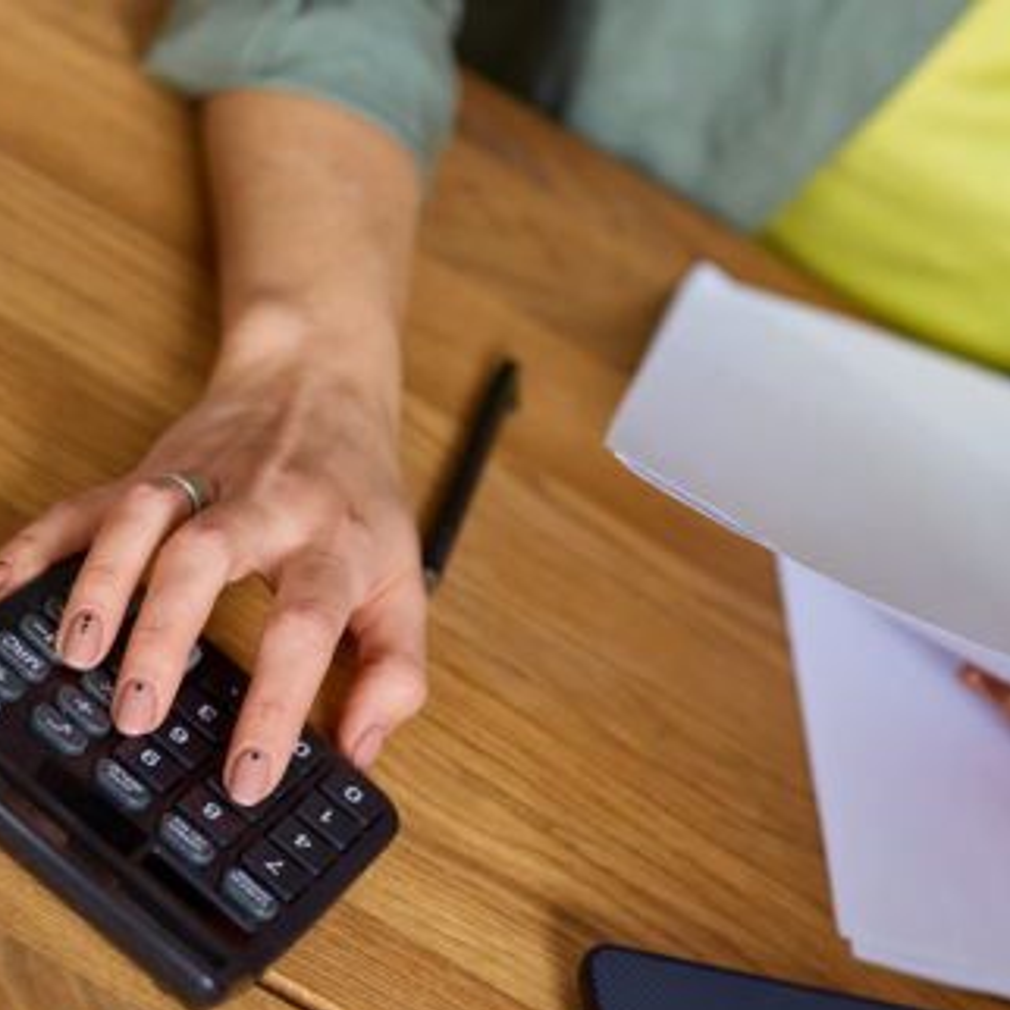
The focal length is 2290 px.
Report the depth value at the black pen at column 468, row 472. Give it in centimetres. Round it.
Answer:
It's roughly 64 centimetres from the lens.
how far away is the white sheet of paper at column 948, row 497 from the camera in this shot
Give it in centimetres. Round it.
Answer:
Depth: 73 centimetres.
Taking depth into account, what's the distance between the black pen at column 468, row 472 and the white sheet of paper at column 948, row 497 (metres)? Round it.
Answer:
It comes to 0.17 metres.
